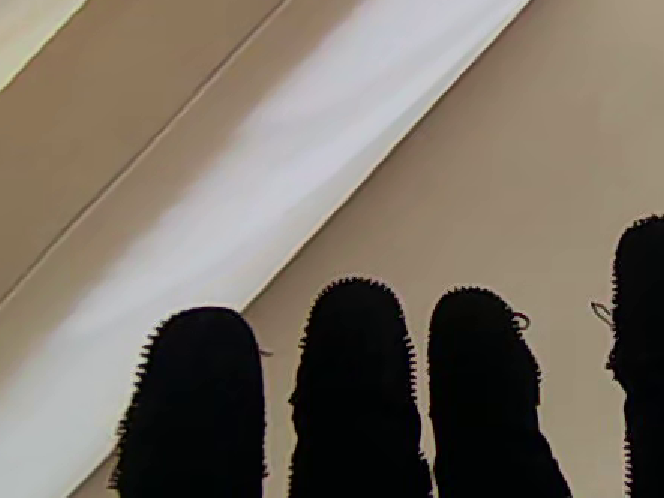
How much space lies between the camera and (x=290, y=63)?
39.5 centimetres

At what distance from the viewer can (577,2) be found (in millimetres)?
414

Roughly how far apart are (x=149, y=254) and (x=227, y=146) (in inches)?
2.32

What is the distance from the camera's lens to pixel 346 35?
0.396 metres

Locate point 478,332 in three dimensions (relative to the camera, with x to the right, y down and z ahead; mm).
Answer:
(22, 12, 120)

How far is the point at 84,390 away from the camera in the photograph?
1.211ft

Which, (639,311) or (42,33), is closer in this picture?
(639,311)

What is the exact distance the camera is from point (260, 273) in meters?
0.400

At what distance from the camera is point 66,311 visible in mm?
371

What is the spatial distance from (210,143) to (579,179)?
176 millimetres

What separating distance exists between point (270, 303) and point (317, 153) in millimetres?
74

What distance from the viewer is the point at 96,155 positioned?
0.388 metres

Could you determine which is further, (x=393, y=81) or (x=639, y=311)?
(x=393, y=81)

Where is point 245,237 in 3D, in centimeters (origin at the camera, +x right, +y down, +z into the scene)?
(-3.7, -0.5, 39.5)

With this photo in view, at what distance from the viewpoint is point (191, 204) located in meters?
0.387

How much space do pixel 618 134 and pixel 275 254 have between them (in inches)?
7.10

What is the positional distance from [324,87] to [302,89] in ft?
0.034

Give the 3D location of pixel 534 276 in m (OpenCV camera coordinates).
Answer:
(0.099, 0.013, 0.389)

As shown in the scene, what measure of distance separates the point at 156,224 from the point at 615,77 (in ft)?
0.765

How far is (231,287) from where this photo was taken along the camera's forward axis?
39.6 centimetres
